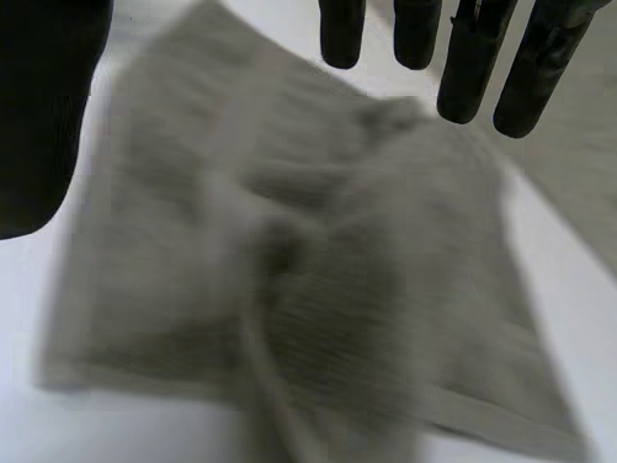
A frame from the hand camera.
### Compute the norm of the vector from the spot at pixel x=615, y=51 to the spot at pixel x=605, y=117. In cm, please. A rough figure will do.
7

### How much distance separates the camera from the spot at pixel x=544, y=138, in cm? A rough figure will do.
60

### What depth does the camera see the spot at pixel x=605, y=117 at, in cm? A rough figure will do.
55

